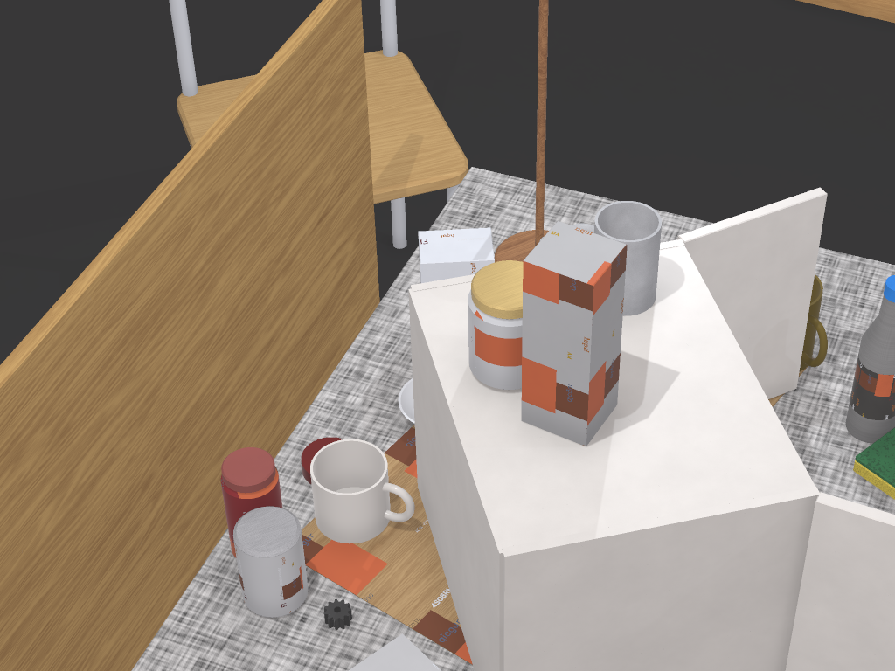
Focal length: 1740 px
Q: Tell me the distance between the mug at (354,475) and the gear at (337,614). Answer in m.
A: 0.20 m
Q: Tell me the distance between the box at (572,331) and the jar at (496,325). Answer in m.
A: 0.11 m
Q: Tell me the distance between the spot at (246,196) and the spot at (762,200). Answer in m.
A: 1.65 m
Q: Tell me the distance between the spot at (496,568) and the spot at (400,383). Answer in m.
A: 0.63 m
